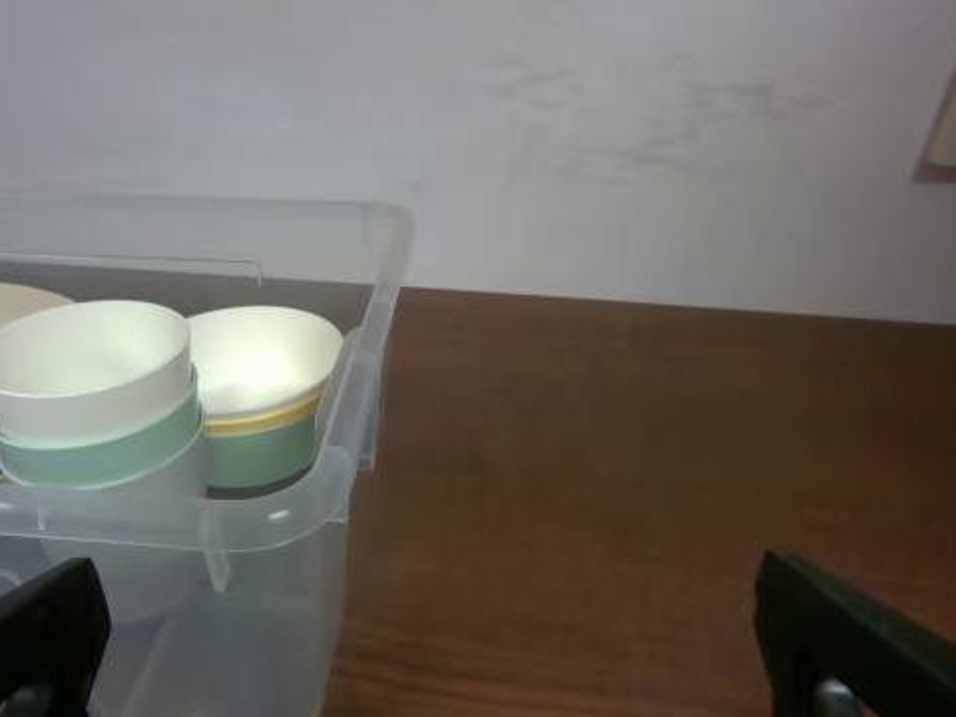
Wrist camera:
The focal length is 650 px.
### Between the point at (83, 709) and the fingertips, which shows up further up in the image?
the fingertips

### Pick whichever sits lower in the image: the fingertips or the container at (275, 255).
the fingertips

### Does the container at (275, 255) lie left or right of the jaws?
left

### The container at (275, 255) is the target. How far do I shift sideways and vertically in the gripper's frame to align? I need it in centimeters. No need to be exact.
9 to the left and 4 down

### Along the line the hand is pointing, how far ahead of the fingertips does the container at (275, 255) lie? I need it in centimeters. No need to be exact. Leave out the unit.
33

